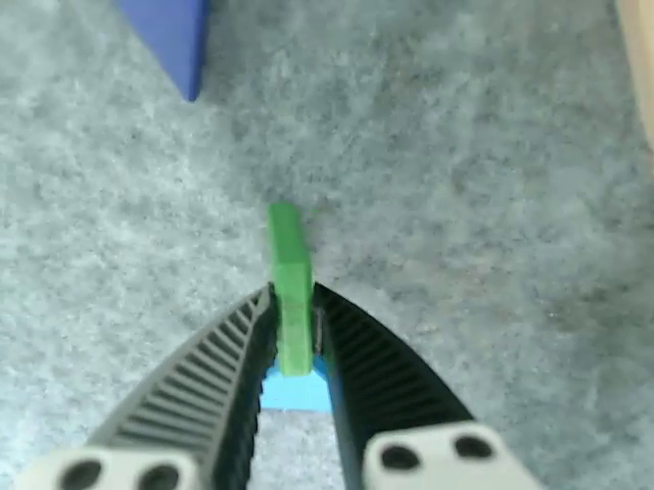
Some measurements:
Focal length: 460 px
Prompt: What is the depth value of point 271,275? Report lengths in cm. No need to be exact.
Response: 15

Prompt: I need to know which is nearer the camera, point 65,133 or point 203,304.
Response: point 65,133

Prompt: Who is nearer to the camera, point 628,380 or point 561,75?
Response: point 561,75

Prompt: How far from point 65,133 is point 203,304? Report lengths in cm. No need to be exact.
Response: 6

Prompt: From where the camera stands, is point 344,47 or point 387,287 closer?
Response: point 344,47

